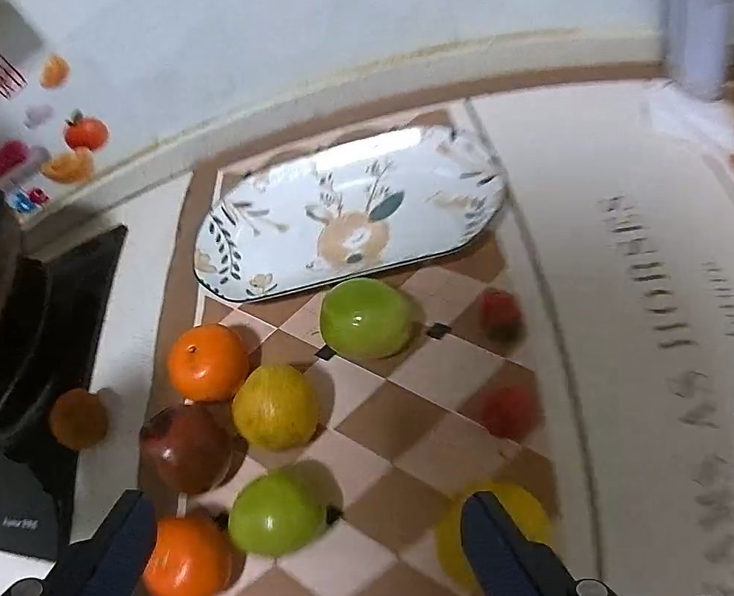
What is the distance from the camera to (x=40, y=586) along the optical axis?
0.178 ft

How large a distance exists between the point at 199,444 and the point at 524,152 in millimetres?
367

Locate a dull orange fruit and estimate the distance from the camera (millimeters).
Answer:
(79,420), 338 millimeters

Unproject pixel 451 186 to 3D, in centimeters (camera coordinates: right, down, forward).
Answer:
(7.3, -9.6, 38.1)

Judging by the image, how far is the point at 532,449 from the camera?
265mm

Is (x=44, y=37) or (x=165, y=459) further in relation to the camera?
(x=44, y=37)

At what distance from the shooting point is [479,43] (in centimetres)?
43.2

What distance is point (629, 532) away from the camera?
0.719ft

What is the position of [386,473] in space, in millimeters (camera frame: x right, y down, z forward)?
(15, 112, 281)

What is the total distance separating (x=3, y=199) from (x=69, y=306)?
16.0 centimetres

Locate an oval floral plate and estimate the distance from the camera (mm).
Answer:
(348, 220), 394 mm

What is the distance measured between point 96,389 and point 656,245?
524mm

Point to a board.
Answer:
[706,365]

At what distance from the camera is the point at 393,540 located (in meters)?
0.257

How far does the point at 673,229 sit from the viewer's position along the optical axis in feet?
1.033

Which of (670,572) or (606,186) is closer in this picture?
(670,572)

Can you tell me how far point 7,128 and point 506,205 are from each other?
22.94 inches

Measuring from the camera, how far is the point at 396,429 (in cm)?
29.6

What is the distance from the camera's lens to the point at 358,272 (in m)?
0.358

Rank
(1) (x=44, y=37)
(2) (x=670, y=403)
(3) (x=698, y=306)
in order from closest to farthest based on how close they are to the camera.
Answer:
1. (2) (x=670, y=403)
2. (3) (x=698, y=306)
3. (1) (x=44, y=37)

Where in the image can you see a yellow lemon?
[525,513]

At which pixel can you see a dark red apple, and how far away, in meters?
(187,449), 0.275 meters

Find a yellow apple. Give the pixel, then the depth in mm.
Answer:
(275, 406), 283 mm
